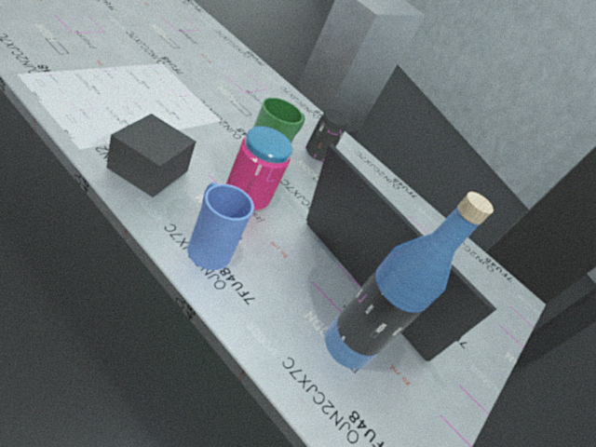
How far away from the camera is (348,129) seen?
8.775 ft

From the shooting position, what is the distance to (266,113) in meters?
0.82

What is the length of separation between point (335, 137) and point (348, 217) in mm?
290

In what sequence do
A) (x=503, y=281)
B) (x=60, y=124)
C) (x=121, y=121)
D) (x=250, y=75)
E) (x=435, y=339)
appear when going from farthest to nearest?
(x=250, y=75) → (x=503, y=281) → (x=121, y=121) → (x=60, y=124) → (x=435, y=339)

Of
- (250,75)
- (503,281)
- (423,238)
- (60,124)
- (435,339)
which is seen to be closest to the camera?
(423,238)

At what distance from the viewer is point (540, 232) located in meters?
2.09

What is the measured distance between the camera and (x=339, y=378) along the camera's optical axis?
1.981ft

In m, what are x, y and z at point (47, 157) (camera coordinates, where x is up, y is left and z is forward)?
(0.246, 0.941, 1.654)

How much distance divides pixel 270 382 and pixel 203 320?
0.390 feet

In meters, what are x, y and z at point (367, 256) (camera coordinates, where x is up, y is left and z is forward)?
(-0.051, -0.108, 0.685)

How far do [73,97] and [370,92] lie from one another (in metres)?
1.97

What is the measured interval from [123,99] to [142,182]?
0.25 metres

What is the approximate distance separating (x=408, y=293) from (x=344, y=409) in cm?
18.8

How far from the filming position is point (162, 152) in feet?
2.21

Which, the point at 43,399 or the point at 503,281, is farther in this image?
the point at 43,399

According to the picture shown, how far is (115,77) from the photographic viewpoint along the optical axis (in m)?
0.88

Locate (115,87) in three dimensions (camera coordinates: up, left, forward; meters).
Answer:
(0.265, 0.353, 0.856)

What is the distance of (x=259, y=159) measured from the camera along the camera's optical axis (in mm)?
692

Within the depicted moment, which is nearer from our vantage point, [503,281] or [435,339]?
[435,339]

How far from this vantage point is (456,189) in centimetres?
276.1

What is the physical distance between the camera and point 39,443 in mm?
1049

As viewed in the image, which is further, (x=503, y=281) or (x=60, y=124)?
(x=503, y=281)

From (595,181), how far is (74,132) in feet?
6.58
